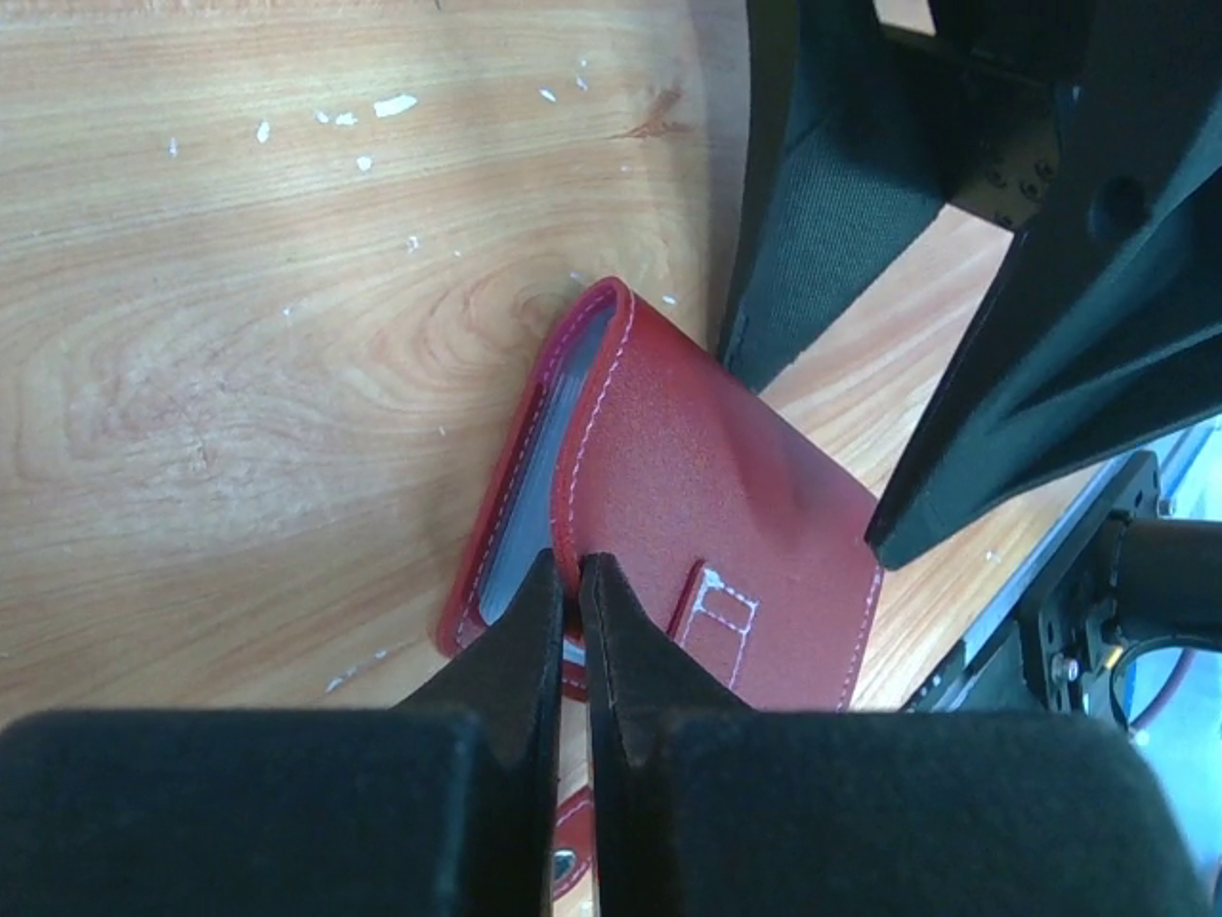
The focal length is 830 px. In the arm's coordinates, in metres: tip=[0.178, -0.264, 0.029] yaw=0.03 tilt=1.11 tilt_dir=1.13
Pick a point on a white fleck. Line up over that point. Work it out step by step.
White fleck: pixel (400, 104)
Spot straight below the gripper: (511, 562)
Offset right in the picture ≈ -0.027 m
Offset up in the picture ≈ 0.084 m
Picture right, in the arm's axes = (cos(yaw), sin(yaw)) = (cos(0.03), sin(0.03)) = (1.000, 0.030)
Picture up, in the arm's axes = (-sin(yaw), cos(yaw)) = (-0.030, 1.000)
Move = offset right × picture right + offset up × picture up = -0.027 × (1.000, 0.030) + 0.084 × (-0.030, 1.000) = (-0.030, 0.083) m
New position = tip + move = (0.178, -0.264) + (-0.030, 0.083) = (0.148, -0.181) m
Distance to move = √((-0.030)² + 0.083²) = 0.088 m
Lined up before the move (within 0.02 m)? 0.088 ≥ 0.02, so no
